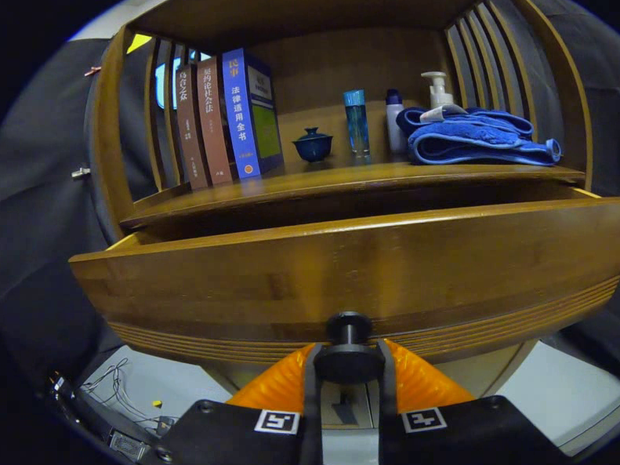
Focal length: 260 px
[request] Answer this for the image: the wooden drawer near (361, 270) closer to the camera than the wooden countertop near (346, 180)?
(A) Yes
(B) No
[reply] (A) Yes
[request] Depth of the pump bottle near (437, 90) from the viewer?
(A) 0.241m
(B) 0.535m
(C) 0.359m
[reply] (C) 0.359m
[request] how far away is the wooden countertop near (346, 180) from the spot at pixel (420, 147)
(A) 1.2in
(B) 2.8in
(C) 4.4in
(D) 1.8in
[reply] (C) 4.4in
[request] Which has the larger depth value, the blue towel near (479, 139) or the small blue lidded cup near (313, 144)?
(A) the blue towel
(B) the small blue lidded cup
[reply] (B) the small blue lidded cup
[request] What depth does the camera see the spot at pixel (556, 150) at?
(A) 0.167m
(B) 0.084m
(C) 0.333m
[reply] (A) 0.167m
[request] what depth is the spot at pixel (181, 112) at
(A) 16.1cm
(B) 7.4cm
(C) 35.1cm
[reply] (C) 35.1cm
